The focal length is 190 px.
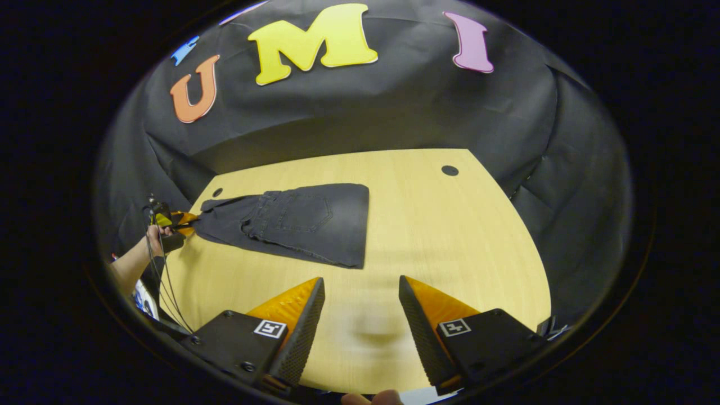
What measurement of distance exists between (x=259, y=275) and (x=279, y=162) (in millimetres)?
495

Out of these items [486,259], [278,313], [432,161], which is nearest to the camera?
[278,313]

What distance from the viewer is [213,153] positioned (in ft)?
1.72

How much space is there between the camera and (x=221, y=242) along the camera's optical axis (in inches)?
15.12

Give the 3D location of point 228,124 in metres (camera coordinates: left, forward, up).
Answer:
(0.466, 0.438, 0.330)

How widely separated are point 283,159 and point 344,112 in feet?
1.05

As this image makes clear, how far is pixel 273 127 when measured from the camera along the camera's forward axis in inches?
18.81

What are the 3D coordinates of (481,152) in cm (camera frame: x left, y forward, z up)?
(-47.4, 56.7, 24.6)

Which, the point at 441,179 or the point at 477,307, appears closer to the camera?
the point at 477,307

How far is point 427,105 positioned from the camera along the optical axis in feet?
1.44

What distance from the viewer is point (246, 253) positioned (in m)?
0.36

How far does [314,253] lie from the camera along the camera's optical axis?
33.1 cm

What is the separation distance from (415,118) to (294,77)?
0.39 meters

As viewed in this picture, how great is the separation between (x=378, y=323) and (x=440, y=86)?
0.66 m

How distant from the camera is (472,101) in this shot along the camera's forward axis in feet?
1.35

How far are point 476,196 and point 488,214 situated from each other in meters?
0.07

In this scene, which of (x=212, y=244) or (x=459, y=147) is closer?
(x=212, y=244)

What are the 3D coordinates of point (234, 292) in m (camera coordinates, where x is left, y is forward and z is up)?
(0.282, 0.286, -0.215)

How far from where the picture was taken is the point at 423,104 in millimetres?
436

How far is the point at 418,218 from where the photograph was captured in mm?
389

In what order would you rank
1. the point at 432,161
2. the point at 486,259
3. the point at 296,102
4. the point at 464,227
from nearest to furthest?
the point at 486,259, the point at 464,227, the point at 296,102, the point at 432,161

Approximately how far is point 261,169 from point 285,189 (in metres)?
0.23

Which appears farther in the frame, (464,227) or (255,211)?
(255,211)
